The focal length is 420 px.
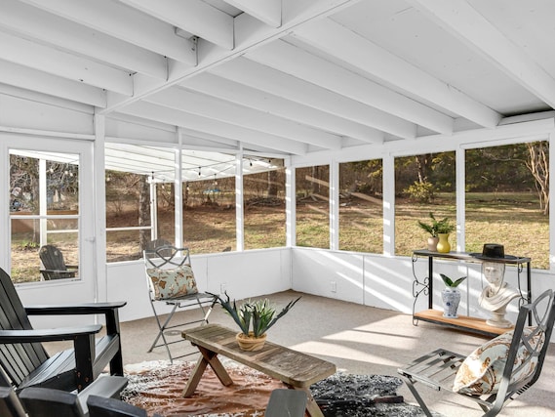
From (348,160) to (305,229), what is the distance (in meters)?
1.44

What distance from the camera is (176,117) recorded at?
485 centimetres

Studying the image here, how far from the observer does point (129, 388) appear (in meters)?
3.03

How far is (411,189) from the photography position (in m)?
5.64

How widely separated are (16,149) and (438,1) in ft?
13.1

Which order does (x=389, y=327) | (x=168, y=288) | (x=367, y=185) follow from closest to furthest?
(x=168, y=288) < (x=389, y=327) < (x=367, y=185)

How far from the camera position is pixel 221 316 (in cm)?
515

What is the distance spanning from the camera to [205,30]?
2.53 metres

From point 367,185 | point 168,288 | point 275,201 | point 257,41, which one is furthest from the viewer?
point 275,201

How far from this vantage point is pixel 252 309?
2.77m

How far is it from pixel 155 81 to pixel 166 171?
2.21 m

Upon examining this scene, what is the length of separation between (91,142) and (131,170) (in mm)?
984

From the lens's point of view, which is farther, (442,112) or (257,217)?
(257,217)

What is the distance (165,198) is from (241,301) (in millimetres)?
1841

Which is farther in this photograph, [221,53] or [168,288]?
[168,288]

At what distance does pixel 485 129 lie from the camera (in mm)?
4702

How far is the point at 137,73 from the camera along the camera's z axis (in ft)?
12.3

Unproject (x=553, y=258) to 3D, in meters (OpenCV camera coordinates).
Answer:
(2.78, 0.50, 4.28)

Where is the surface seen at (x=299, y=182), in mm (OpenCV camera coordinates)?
(367, -435, 6879)

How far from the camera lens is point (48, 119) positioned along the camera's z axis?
4265mm

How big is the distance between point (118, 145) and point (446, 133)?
12.8ft

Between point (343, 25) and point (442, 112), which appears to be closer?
point (343, 25)

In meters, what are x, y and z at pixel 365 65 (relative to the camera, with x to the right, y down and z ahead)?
(0.62, -1.00, 2.94)
